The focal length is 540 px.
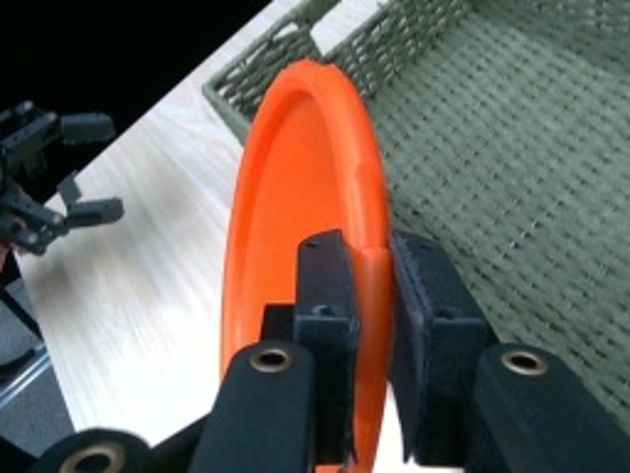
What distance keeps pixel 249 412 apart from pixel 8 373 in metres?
1.629

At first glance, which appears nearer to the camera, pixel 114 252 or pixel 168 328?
pixel 168 328

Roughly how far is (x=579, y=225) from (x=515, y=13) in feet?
0.679

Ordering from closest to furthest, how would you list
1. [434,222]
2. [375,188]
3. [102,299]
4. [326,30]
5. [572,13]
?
[375,188], [434,222], [572,13], [102,299], [326,30]

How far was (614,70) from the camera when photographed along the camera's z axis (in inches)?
14.74

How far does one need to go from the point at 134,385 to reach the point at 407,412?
1.253ft

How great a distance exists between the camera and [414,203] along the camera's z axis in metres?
0.388

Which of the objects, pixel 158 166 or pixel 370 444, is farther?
pixel 158 166

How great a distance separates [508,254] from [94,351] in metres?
0.342

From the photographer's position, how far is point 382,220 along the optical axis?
0.095 meters

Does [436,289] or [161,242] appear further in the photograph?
[161,242]

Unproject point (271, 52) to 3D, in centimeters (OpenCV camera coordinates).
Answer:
(-3.1, -13.1, 38.0)

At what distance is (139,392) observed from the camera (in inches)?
16.25

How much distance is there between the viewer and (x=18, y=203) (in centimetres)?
39.7

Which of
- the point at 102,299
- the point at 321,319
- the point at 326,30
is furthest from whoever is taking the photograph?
the point at 326,30

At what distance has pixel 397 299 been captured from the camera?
0.089 meters

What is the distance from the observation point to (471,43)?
442 millimetres

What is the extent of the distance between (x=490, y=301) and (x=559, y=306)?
0.039 m

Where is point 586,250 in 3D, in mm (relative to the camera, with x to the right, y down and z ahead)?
(164, 8, 322)

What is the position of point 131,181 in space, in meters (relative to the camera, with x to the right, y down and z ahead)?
(-0.190, -0.057, 0.553)

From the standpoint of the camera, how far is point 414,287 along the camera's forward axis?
85mm

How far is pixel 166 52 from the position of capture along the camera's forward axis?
1145 mm

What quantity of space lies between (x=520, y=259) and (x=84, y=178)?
0.467 metres
